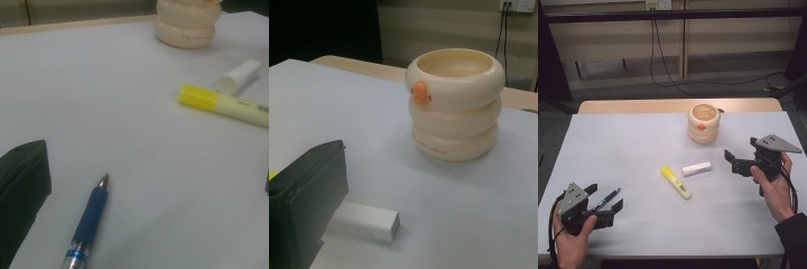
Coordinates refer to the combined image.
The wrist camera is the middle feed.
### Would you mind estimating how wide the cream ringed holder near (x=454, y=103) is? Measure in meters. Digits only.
0.096

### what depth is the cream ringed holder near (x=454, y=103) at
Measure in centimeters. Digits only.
22.4

